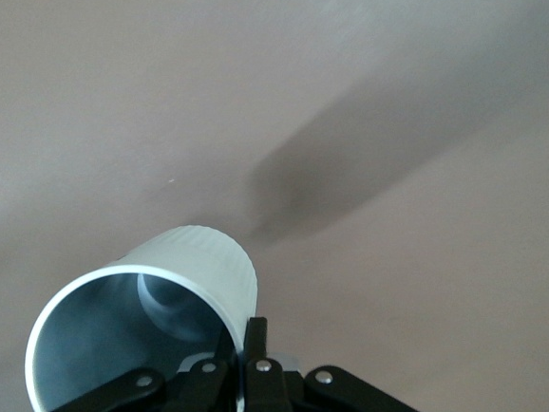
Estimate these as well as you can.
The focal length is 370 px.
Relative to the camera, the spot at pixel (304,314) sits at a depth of 34.0 cm.
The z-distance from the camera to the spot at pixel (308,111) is 28.2 cm.
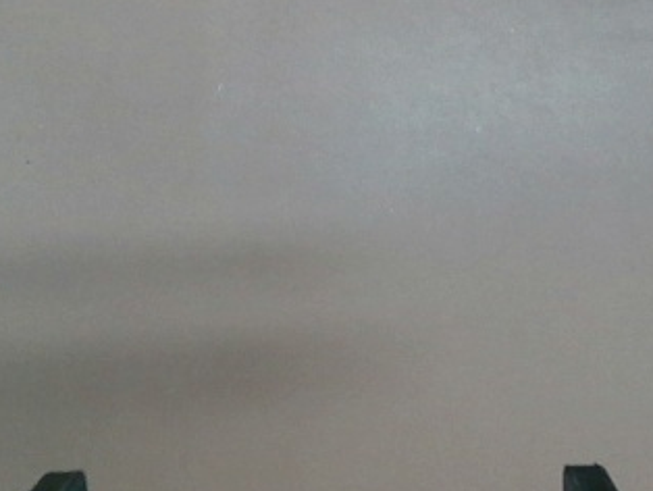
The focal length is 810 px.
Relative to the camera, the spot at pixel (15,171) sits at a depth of 60.0 cm.
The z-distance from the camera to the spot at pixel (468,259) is 59.4 cm.
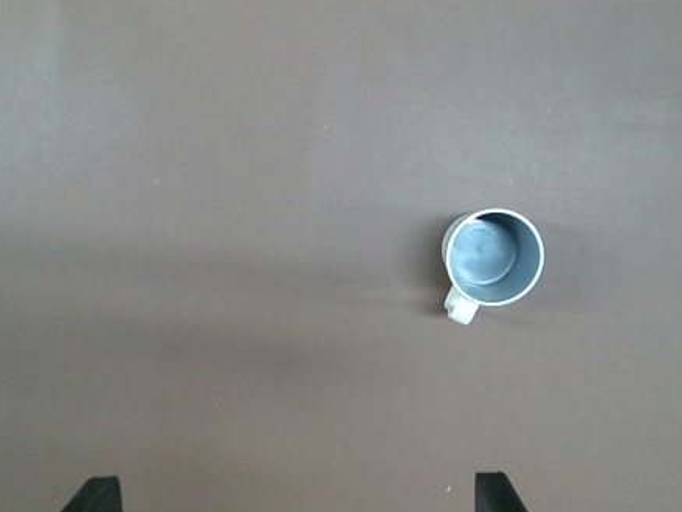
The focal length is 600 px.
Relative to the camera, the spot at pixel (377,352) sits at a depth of 62.0 cm.
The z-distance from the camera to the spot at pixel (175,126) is 62.1 cm.
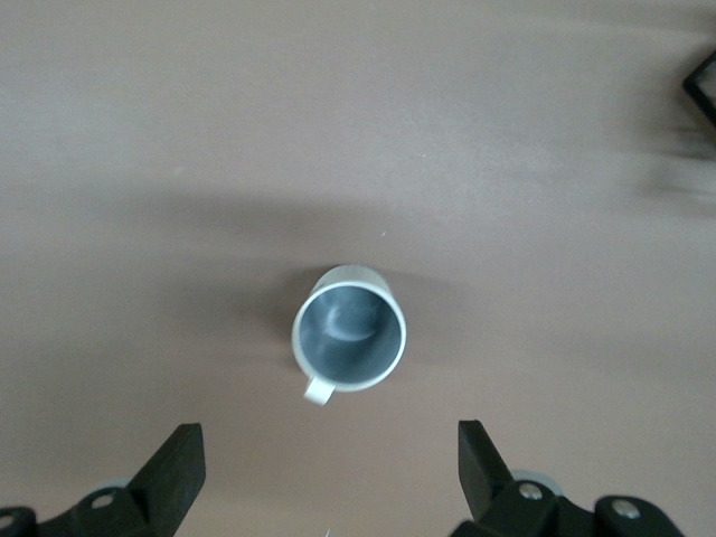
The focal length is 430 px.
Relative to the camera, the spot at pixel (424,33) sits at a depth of 35.7 cm.
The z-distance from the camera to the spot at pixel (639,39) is 35.5 cm.
